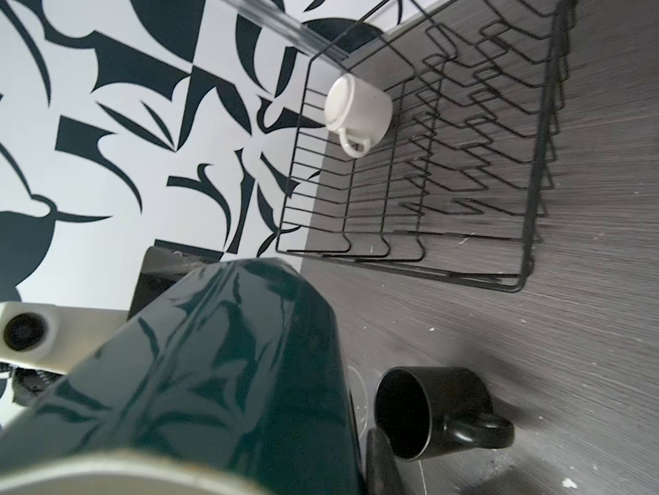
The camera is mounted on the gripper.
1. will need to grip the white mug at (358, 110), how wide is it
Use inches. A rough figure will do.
About 4 in.
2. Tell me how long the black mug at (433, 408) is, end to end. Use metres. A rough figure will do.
About 0.12 m.
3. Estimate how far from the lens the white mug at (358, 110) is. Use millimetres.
About 516 mm.
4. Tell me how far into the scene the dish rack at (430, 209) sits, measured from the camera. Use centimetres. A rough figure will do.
About 46 cm.
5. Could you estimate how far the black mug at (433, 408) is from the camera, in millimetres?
About 313 mm.
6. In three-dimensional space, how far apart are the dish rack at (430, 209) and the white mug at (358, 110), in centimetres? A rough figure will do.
About 18 cm.
